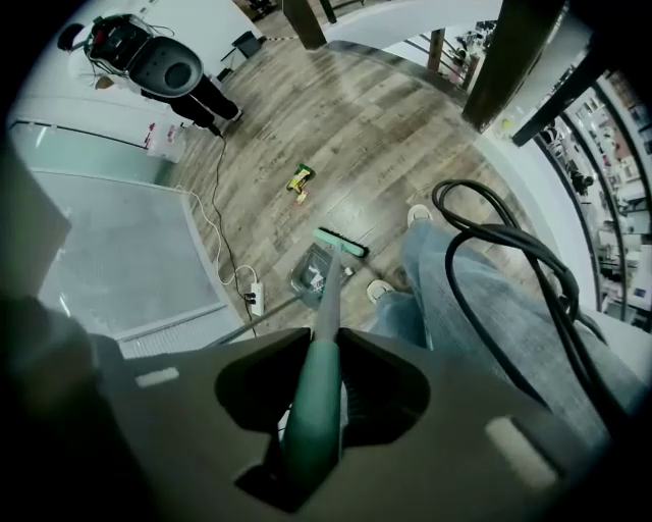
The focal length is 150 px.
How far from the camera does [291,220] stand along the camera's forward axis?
2.838 feet

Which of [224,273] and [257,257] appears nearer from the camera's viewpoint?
[257,257]

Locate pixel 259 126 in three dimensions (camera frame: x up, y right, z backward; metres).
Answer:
(0.997, -0.515, -0.928)

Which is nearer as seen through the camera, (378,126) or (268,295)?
(378,126)

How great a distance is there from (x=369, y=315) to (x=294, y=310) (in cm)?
43.5

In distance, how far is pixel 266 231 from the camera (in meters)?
0.931

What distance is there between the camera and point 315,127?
78.3cm

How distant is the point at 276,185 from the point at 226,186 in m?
0.531

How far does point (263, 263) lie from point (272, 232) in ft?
0.681

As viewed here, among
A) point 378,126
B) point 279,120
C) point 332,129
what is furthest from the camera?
point 279,120

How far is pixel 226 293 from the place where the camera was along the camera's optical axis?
111.3cm

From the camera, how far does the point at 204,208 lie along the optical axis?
117.8cm

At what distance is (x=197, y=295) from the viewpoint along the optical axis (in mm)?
932

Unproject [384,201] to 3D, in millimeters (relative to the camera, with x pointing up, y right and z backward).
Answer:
(264, 278, -692)

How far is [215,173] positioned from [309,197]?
3.371ft

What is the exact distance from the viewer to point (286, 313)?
919 mm

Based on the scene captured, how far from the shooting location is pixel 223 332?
92.5cm

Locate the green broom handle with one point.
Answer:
(317, 372)
